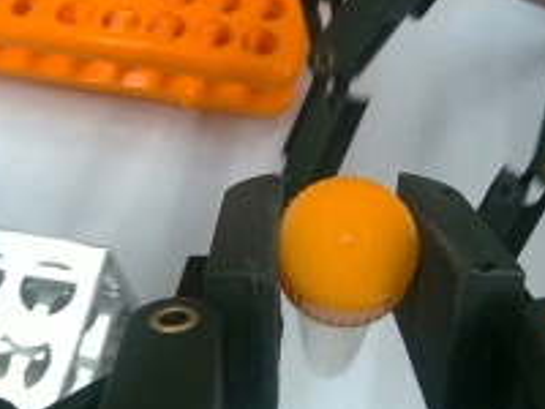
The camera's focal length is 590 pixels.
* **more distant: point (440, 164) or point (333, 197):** Point (440, 164)
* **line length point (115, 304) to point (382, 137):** 163 millimeters
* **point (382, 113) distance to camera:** 319 millimeters
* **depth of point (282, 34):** 278 millimeters
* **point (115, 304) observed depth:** 224 millimeters
